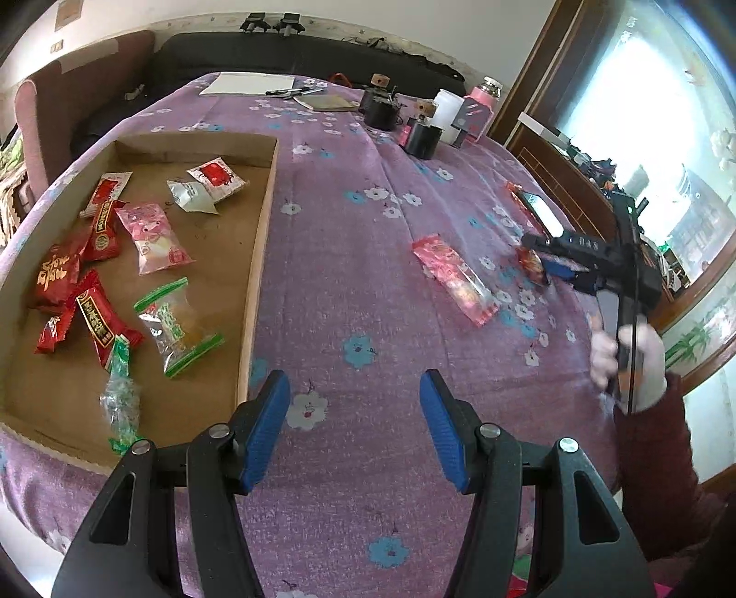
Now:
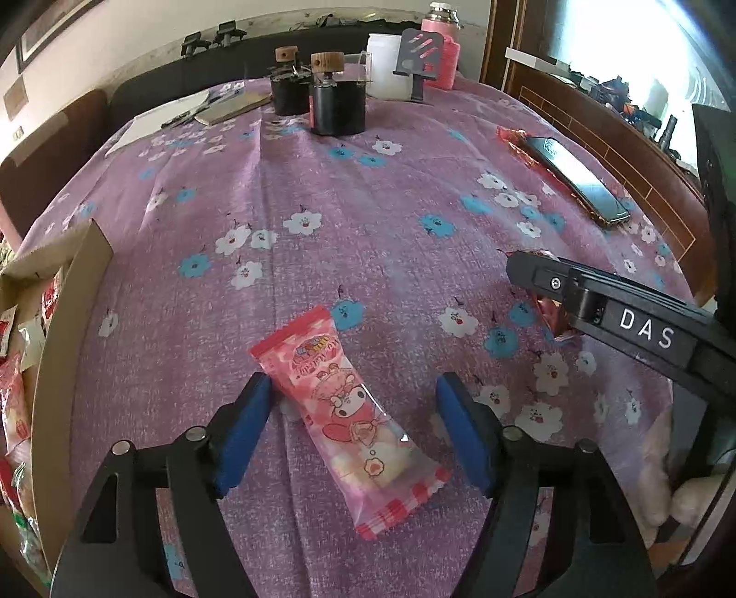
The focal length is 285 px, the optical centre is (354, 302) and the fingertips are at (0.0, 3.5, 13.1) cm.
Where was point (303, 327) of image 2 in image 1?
[430, 241]
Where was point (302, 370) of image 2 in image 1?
[438, 254]
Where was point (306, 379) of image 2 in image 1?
[442, 257]
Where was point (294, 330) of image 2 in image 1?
[427, 241]
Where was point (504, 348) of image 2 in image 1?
[507, 280]
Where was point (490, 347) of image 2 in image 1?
[501, 277]
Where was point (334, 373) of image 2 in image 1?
[454, 257]
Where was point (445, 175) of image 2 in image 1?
[476, 200]
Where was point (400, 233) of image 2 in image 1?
[459, 221]
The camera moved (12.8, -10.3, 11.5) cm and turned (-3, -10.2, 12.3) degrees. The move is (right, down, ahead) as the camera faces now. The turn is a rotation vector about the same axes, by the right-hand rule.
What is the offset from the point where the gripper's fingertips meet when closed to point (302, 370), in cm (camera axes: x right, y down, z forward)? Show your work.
In image 1: (438, 254)
Lens distortion: small
Corrected for the turn = (438, 254) rotated by (3, 10.2, -12.3) degrees = (483, 211)
Disparity in x = 483 - 302 = 181 px
Pixels from centre = 483 - 354 = 129 px
Depth = (focal length × move right - pixels from centre × move ahead) / disparity = (285 × 12.8 - 129 × 11.5) / 181 = (3648 - 1483.5) / 181 = 2164.5 / 181 = 12.0 cm
Right of the camera = (x - centre x) × depth / focal length = (302 - 354) × 12.0 / 285 = -2.2 cm
Down from the camera = (y - centre y) × depth / focal length = (370 - 302) × 12.0 / 285 = 2.9 cm
From the fingertips = (right, down, depth) - fingertips = (-2.2, 2.9, 12.0) - (0.0, 3.5, 13.1) = (-2.2, -0.6, -1.1) cm
Between the fingers? maybe
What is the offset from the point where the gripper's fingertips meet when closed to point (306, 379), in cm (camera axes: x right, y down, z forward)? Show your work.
In image 1: (442, 257)
Lens distortion: small
Corrected for the turn = (442, 257) rotated by (3, 10.2, -12.3) degrees = (488, 213)
Disparity in x = 488 - 306 = 182 px
Pixels from centre = 488 - 354 = 134 px
Depth = (focal length × move right - pixels from centre × move ahead) / disparity = (285 × 12.8 - 134 × 11.5) / 182 = (3648 - 1541) / 182 = 2107 / 182 = 11.6 cm
Right of the camera = (x - centre x) × depth / focal length = (306 - 354) × 11.6 / 285 = -2.0 cm
Down from the camera = (y - centre y) × depth / focal length = (379 - 302) × 11.6 / 285 = 3.1 cm
From the fingertips = (right, down, depth) - fingertips = (-2.0, 3.1, 11.6) - (0.0, 3.5, 13.1) = (-2.0, -0.4, -1.5) cm
Between the fingers? maybe
